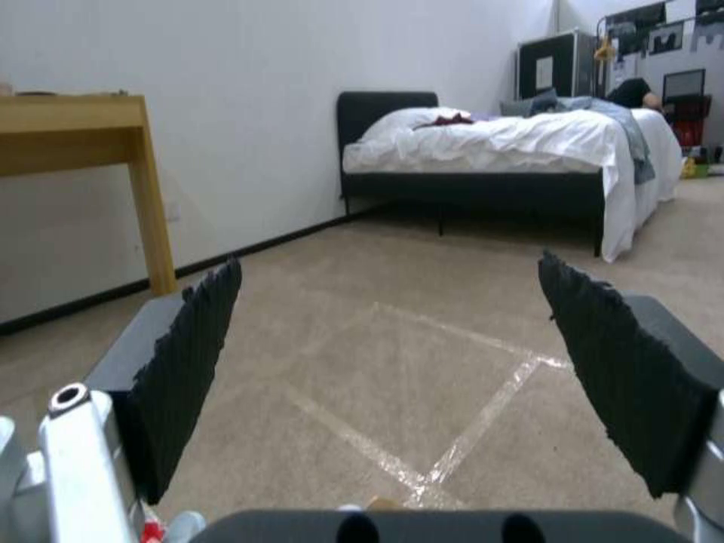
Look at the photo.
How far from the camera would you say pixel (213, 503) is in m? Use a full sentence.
In camera coordinates, pixel (213, 503) has a depth of 0.81 m.
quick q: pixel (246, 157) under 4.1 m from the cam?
yep
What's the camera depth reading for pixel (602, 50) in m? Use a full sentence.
In this image, the depth of pixel (602, 50) is roughly 4.56 m.
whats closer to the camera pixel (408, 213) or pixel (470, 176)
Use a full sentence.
Of pixel (408, 213) and pixel (470, 176), nearest the camera position is pixel (470, 176).
